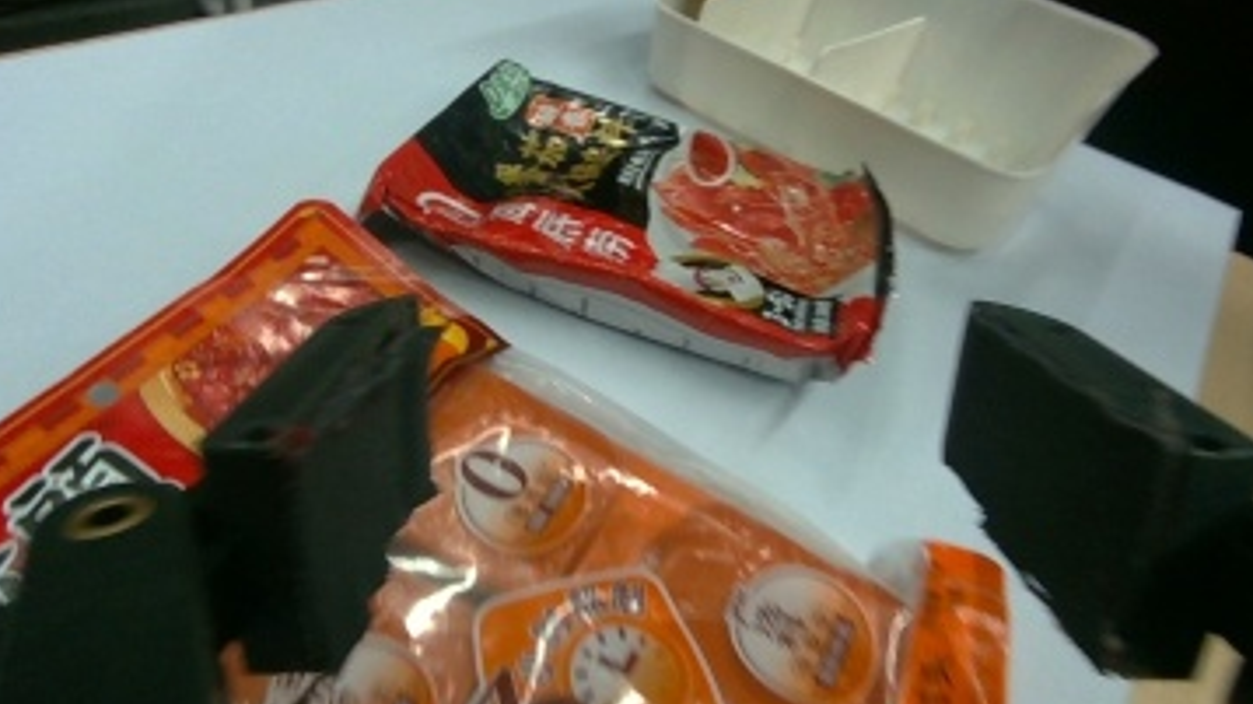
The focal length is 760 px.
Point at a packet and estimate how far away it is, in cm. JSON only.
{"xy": [666, 229], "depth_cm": 30.3}
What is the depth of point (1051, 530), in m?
0.079
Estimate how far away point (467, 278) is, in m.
0.294
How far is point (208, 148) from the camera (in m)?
0.324
